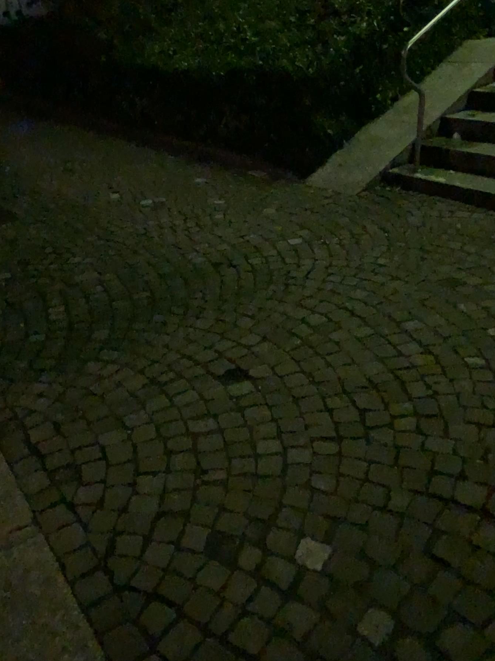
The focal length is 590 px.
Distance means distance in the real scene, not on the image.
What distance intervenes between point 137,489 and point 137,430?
1.03 ft

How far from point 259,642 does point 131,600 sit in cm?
36

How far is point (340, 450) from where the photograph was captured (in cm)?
201

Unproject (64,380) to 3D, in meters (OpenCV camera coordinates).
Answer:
(-0.80, 0.22, 2.56)

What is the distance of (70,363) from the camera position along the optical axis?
269 cm

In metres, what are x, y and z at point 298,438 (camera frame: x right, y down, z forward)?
(0.18, 0.38, 2.09)

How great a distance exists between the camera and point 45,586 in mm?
1612

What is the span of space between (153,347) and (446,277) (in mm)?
1608

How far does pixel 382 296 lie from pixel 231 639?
1.95 meters

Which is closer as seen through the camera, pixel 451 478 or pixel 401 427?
pixel 451 478

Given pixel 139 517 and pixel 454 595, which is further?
pixel 139 517

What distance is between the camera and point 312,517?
1772 mm

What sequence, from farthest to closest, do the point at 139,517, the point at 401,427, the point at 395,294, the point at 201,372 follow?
1. the point at 395,294
2. the point at 201,372
3. the point at 401,427
4. the point at 139,517

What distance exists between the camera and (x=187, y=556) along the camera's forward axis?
1.67 m

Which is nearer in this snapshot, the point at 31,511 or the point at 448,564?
the point at 448,564

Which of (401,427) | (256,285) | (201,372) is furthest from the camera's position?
(256,285)

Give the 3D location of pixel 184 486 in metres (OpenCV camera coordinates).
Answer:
(-0.21, 0.51, 1.92)

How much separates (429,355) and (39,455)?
1.58 m

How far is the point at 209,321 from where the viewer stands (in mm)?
2906

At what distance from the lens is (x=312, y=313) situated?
114 inches

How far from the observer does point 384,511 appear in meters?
1.77

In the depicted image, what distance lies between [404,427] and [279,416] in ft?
1.48

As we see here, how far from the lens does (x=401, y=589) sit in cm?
154
